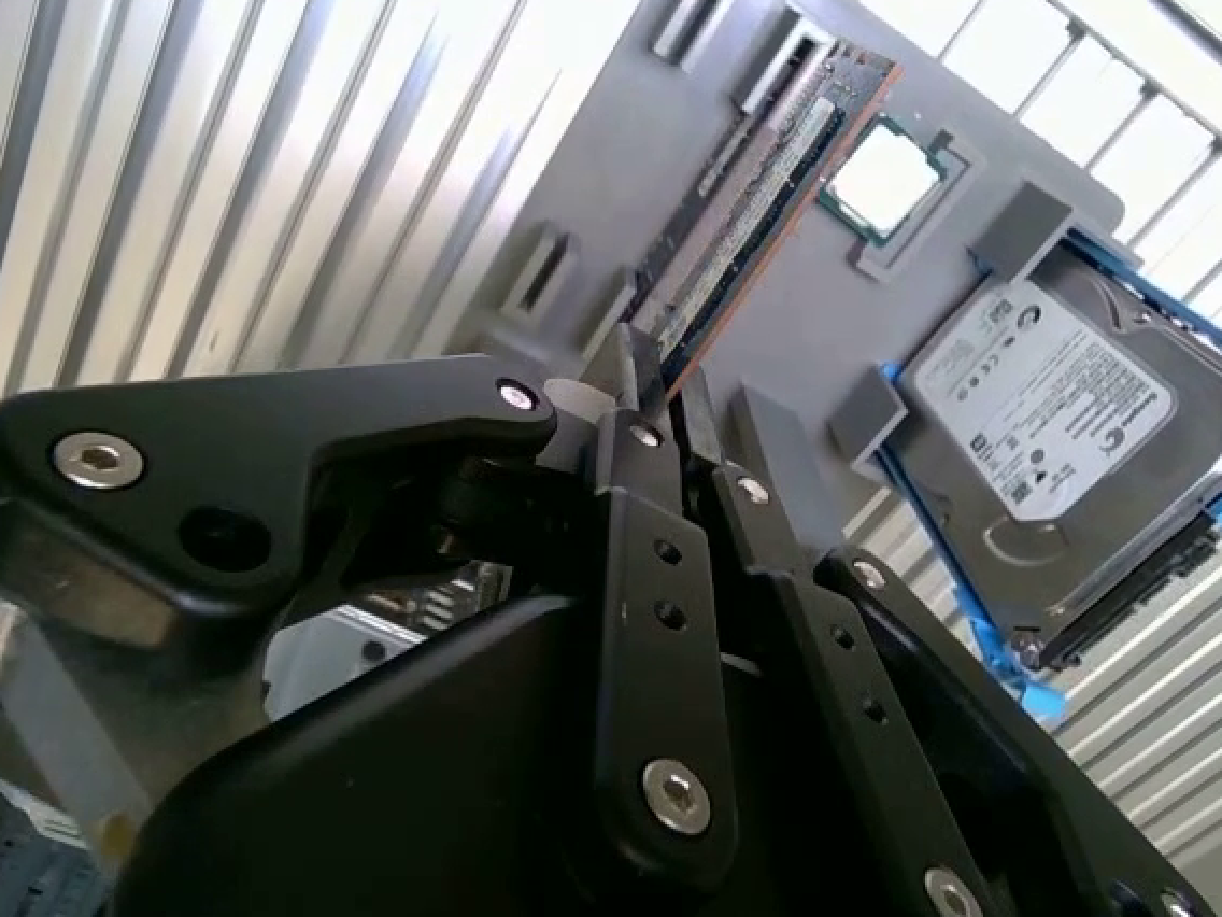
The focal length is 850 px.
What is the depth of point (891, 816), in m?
0.07
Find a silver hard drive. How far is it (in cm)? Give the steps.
Location: (1074, 433)
Opposite edges: (956, 560), (1186, 330)
Span in the image = sqrt((1186 - 956)**2 + (560 - 330)**2) = 325 px
True span ~ 9.9 cm
Distance = focal length * true span / span in the image = 850 * 9.9 / 325 = 25.9 cm
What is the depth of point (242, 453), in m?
0.08
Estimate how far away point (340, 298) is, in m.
0.35
